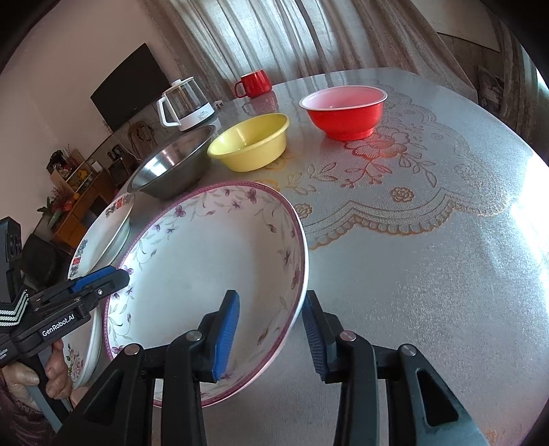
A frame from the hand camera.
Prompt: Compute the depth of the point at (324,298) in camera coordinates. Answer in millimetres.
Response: Around 129mm.

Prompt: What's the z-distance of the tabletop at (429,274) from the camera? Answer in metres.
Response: Maybe 0.108m.

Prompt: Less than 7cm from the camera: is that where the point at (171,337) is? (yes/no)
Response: No.

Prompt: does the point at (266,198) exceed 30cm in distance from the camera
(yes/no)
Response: No.

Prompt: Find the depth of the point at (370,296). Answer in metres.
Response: It's 0.117m away.

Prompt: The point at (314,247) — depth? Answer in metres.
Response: I'd say 0.155m.

